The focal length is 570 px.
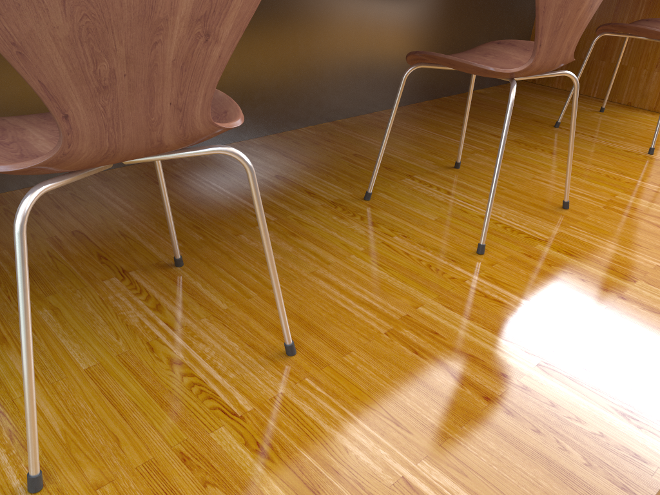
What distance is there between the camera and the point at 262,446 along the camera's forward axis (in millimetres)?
785

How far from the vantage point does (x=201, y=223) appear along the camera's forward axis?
1.35m

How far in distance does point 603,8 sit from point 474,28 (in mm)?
614

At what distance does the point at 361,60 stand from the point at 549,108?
3.04 ft

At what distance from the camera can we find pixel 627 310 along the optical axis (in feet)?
3.73

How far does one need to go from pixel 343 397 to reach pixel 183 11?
580mm

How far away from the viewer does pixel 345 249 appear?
129 centimetres

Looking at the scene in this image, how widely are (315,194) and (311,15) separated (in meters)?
0.70

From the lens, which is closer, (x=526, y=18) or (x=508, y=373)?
(x=508, y=373)

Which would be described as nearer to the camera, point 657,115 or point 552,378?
point 552,378

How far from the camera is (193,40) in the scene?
64 cm

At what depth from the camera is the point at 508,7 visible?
2627 millimetres

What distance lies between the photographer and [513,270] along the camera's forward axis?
1.25 m

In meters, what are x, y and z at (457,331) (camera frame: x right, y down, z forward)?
(0.23, 0.15, 1.04)

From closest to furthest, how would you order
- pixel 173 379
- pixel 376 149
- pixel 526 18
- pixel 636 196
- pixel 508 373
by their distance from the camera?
1. pixel 173 379
2. pixel 508 373
3. pixel 636 196
4. pixel 376 149
5. pixel 526 18

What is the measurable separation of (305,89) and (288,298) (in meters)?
1.09

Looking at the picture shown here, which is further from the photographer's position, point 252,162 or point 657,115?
point 657,115

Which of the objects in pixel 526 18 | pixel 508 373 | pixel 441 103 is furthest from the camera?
pixel 526 18

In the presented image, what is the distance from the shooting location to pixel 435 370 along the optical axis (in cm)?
94

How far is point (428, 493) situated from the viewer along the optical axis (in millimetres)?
737

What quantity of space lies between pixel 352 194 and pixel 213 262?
19.6 inches

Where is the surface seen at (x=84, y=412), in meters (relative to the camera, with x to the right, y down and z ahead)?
(-0.35, 0.24, 0.82)

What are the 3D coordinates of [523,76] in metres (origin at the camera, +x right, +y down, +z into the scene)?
(0.42, -0.37, 1.25)
